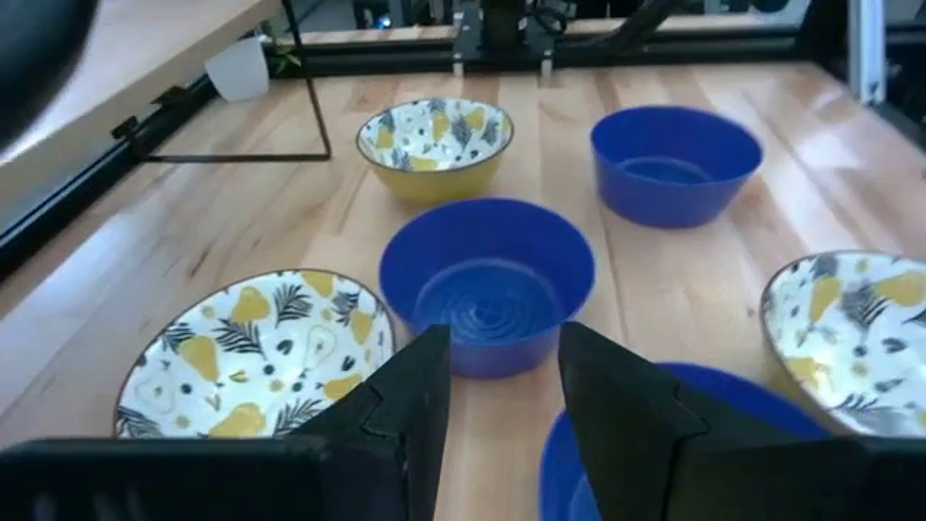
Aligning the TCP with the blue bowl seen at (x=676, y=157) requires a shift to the right.
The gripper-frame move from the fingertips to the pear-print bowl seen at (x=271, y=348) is 11.9 centimetres left, 7.6 centimetres down and 13.1 centimetres forward.
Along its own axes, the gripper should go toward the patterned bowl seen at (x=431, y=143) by 4.2 centimetres left and 1.4 centimetres up.
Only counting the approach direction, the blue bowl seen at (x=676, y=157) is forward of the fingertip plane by 30.8 centimetres.
